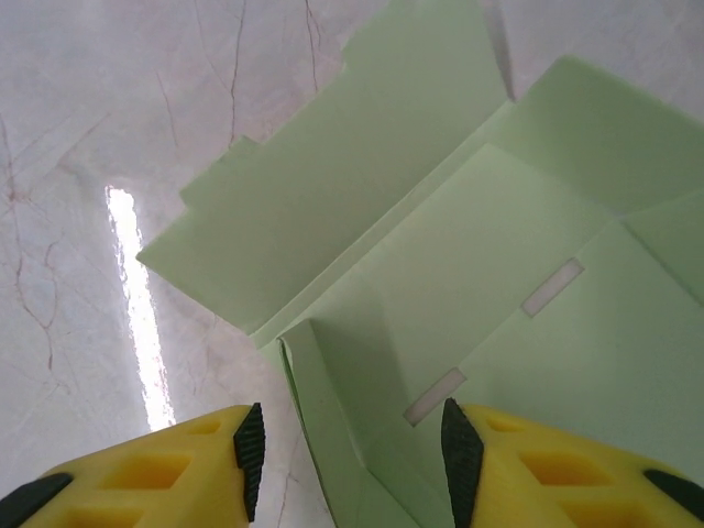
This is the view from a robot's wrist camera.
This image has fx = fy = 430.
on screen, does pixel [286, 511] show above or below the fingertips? Pixel [286, 511] appears below the fingertips in the image.
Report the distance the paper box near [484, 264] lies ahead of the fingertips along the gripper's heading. Approx. 42 millimeters.
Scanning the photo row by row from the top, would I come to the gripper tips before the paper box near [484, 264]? No.
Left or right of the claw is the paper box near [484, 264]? From what I can see, right.
